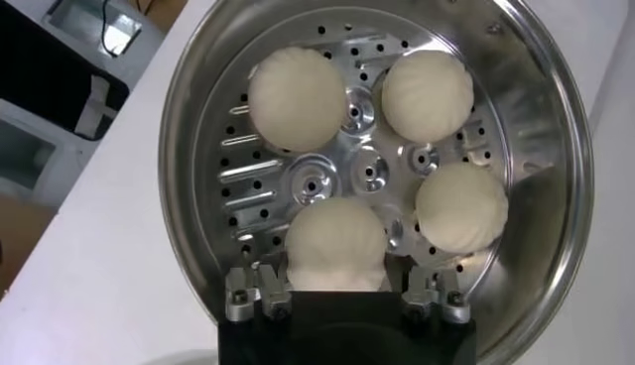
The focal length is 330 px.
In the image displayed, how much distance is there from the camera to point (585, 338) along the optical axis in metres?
0.435

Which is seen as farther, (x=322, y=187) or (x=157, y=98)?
(x=157, y=98)

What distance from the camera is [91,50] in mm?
821

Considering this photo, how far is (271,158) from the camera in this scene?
0.255 metres

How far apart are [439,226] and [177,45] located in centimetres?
35.9

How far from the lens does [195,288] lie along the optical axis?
0.672ft

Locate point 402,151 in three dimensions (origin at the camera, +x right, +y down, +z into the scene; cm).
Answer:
(7.1, -2.9, 28.4)

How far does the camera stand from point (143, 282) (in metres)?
0.361

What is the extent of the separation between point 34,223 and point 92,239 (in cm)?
79.1

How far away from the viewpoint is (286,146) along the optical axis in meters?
0.237

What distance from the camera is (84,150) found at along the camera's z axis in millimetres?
793

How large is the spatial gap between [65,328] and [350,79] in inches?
15.27

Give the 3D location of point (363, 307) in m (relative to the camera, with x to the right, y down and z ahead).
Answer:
(0.020, 0.059, 0.153)

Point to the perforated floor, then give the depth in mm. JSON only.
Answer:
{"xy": [248, 179], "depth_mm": 251}

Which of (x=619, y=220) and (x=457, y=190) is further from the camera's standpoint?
(x=619, y=220)

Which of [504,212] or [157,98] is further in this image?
[157,98]

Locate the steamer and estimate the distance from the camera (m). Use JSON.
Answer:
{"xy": [198, 129], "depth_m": 0.232}

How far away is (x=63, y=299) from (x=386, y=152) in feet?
1.211

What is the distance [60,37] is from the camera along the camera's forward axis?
29.46 inches
